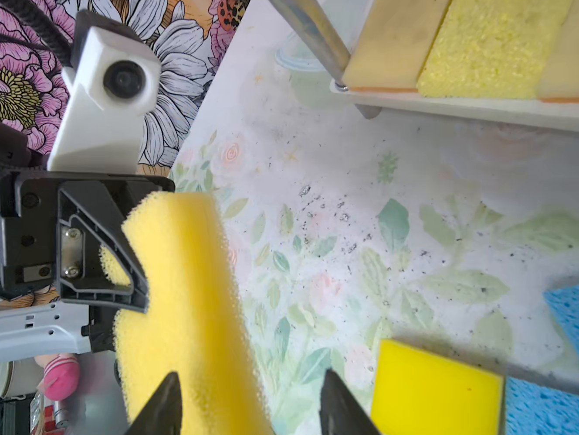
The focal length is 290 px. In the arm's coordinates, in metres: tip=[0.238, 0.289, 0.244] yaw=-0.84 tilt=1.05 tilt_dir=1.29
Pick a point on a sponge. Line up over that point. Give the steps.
Sponge: at (184, 296)
Where the gripper would land: (427, 356)
Gap right in the image ≈ -0.024 m
Gap up in the image ≈ 0.027 m
Image right, in the arm's axes = (cos(yaw), sin(yaw)) = (cos(-0.84), sin(-0.84)) = (0.667, -0.745)
Image up, in the arm's axes = (-sin(yaw), cos(yaw)) = (0.745, 0.667)
Move = gap right × image right + gap up × image up = -0.024 × (0.667, -0.745) + 0.027 × (0.745, 0.667) = (0.004, 0.036) m
New position = tip + move = (0.238, 0.289) + (0.004, 0.036) = (0.242, 0.325) m
Distance to move = √(0.004² + 0.036²) = 0.036 m
Lined up already (within 0.02 m)? 0.036 ≥ 0.02, so no
